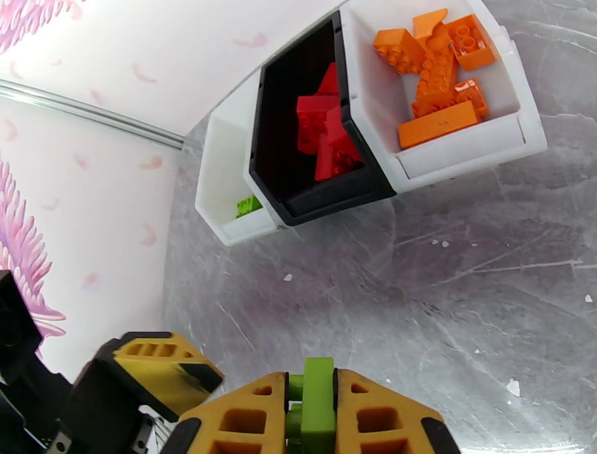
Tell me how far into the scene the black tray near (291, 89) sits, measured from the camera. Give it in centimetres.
33.7
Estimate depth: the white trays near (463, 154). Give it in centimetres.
17.9
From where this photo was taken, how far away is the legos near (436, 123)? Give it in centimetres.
20.0
